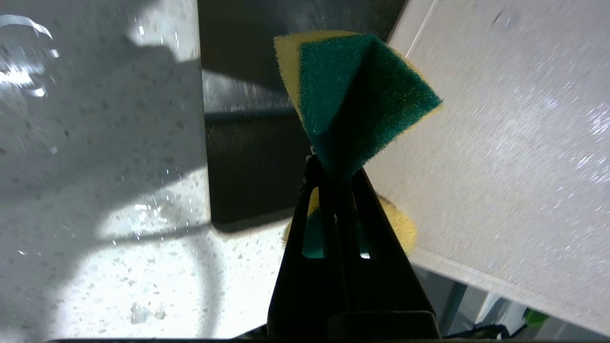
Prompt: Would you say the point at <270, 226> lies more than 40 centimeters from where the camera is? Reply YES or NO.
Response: NO

